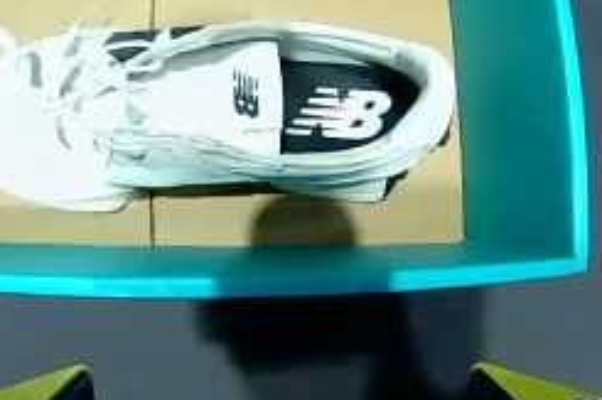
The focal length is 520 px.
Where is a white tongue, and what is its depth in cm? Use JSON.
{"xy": [217, 92], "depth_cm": 24.0}
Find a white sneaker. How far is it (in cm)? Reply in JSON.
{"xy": [82, 116], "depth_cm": 23.8}
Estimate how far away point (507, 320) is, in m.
0.35
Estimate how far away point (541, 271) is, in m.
0.21
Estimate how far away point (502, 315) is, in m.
0.35
